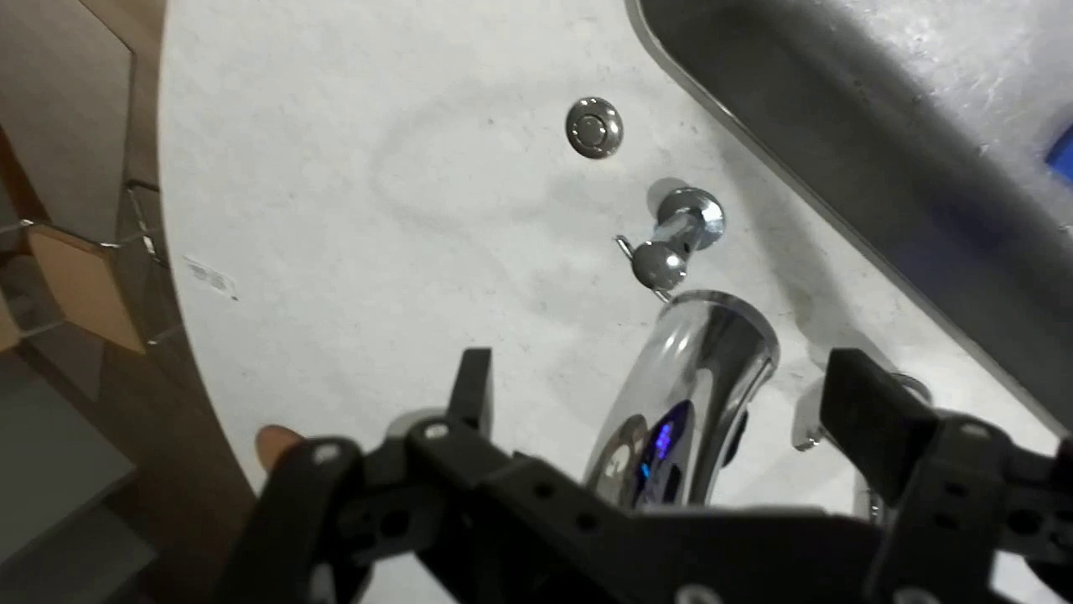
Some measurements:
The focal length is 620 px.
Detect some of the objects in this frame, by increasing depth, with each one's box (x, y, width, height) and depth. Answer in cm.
- chrome faucet: [615, 187, 111, 116], 43.9 cm
- round metal button: [566, 97, 57, 62], 46.5 cm
- stainless steel sink: [627, 0, 446, 427], 56.5 cm
- wooden chair: [27, 223, 119, 131], 215.3 cm

